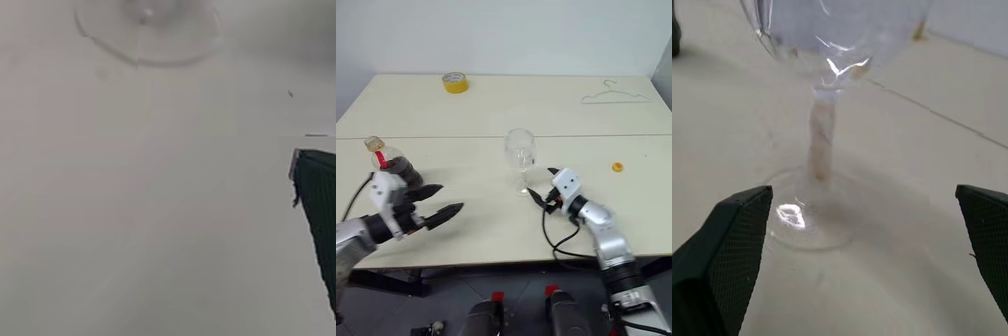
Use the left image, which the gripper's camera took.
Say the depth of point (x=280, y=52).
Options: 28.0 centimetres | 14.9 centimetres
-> 28.0 centimetres
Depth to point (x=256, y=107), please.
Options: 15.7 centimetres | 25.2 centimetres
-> 25.2 centimetres
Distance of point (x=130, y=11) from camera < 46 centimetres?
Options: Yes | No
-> Yes
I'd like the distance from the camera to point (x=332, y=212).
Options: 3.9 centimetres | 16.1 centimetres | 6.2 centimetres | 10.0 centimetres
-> 10.0 centimetres
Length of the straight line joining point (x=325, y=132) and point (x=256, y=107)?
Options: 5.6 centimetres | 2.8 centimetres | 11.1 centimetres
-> 2.8 centimetres
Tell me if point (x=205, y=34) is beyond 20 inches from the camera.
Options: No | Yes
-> No
